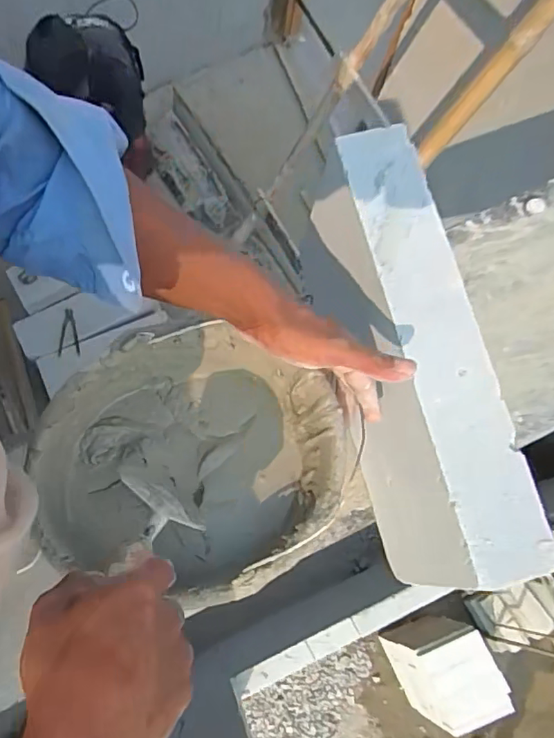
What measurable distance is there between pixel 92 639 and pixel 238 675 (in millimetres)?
1478

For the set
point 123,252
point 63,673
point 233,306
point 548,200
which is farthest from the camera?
point 548,200

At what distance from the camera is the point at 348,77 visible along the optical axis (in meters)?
1.640

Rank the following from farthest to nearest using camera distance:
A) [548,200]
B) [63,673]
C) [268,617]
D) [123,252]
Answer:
[268,617] → [548,200] → [123,252] → [63,673]

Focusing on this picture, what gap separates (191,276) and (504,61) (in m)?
1.220

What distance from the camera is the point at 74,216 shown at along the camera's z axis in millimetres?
327

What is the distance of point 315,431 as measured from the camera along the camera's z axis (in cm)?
52.0

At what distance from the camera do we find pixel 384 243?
21.87 inches

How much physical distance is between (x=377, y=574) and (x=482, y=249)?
6.053 feet

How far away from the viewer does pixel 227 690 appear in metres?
1.395

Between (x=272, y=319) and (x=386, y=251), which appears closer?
(x=272, y=319)

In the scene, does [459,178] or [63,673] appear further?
[459,178]

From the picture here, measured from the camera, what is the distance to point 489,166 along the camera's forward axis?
2.231 metres

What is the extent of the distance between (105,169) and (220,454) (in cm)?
29.4

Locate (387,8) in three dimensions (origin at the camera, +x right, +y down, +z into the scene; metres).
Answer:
(0.234, -0.836, 1.540)

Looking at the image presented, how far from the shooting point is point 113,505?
1.579 feet

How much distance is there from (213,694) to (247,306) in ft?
4.576

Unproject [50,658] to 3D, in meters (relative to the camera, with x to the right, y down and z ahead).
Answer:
(-0.107, 0.138, 0.213)

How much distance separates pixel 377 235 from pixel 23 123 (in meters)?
0.344

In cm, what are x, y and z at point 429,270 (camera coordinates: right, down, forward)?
(13.3, -8.1, 54.8)

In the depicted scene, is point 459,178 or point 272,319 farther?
point 459,178

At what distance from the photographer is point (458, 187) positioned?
230.3 cm

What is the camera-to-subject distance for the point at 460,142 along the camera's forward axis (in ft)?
7.494
